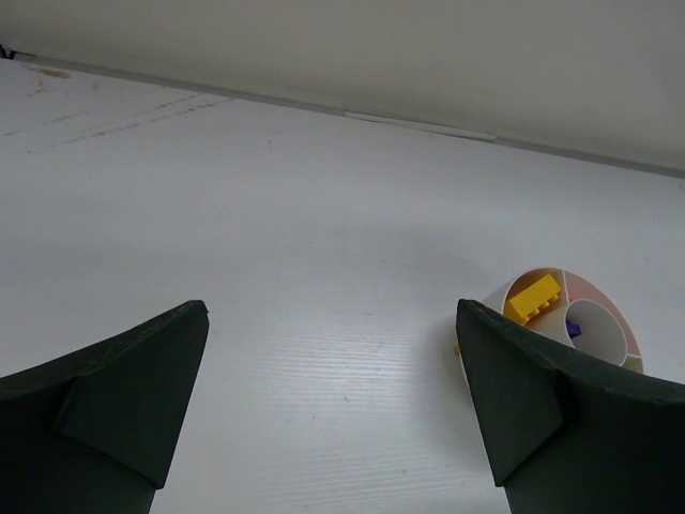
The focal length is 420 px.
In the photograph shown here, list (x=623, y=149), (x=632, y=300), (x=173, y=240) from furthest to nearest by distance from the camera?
(x=623, y=149) > (x=632, y=300) > (x=173, y=240)

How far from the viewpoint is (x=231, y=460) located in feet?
1.091

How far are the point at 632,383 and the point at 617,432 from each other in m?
0.014

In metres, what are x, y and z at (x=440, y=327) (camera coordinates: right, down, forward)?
(0.100, 0.068, 0.444)

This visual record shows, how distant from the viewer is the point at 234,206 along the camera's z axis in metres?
0.439

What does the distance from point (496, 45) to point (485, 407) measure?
491mm

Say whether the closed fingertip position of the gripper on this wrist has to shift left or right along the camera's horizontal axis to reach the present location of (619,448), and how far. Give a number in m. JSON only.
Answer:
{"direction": "right", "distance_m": 0.047}

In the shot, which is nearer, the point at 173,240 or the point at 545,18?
the point at 173,240

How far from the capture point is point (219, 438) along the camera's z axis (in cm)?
33.7

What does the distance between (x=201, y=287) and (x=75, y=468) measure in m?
0.322

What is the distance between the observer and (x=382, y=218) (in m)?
0.487

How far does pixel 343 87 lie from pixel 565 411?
517 mm

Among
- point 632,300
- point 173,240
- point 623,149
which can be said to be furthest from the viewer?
point 623,149

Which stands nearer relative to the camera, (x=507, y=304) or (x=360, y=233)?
(x=507, y=304)

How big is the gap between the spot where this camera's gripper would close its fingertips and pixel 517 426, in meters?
0.073

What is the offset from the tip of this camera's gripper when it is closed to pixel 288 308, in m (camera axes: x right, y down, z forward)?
(-0.049, 0.028, 0.255)

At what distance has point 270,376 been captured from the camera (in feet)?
1.216

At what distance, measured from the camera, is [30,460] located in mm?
68

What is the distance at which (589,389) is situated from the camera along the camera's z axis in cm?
7.0

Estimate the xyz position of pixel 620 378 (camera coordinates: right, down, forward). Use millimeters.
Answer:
(51, 21, 77)

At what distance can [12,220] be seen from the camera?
0.368m

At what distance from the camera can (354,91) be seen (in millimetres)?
536

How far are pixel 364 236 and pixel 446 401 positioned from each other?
0.630ft

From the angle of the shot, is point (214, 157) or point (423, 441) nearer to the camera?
point (423, 441)

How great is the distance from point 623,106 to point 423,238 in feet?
1.230

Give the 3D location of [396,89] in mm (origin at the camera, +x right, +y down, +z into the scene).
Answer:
(66, -223, 537)

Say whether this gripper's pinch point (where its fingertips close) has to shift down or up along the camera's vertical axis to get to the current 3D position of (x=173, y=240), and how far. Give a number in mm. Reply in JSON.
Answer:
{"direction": "up", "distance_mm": 38}
